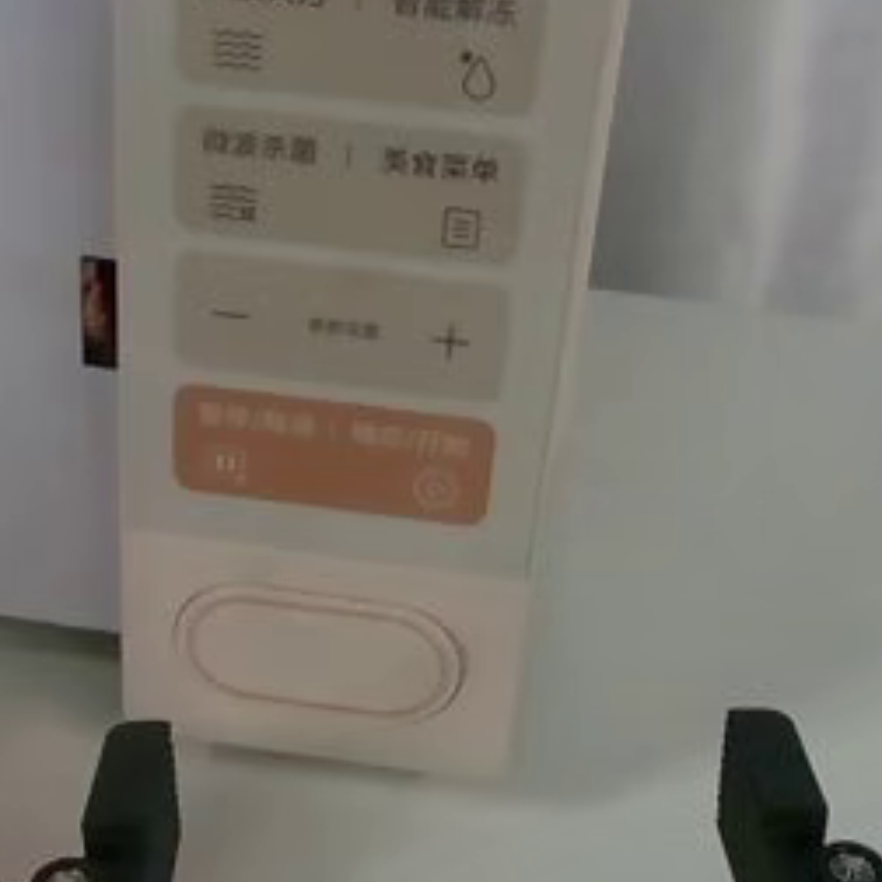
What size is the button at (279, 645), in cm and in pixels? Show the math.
Actual size ≈ 5.7 cm
Edge pixels: (175, 630), (459, 673)
Size in the image = √((459 - 175)² + (673 - 630)²) = 287 px
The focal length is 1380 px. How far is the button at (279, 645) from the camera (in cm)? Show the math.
Depth = focal length · actual size / size in the image = 1380 · 5.7 / 287 = 27.4 cm
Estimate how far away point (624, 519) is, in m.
0.396
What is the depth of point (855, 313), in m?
0.608
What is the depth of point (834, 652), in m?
0.352
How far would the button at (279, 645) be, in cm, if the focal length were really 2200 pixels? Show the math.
Depth = focal length · actual size / size in the image = 2200 · 5.7 / 287 = 43.7 cm
